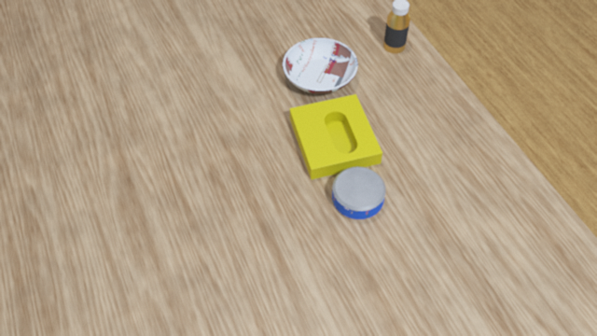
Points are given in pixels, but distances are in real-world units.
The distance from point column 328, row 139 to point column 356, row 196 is 12.6 centimetres.
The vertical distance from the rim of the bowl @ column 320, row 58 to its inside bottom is 3.1 centimetres.
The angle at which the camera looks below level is 54°.
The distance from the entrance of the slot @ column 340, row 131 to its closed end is 2.5 centimetres.
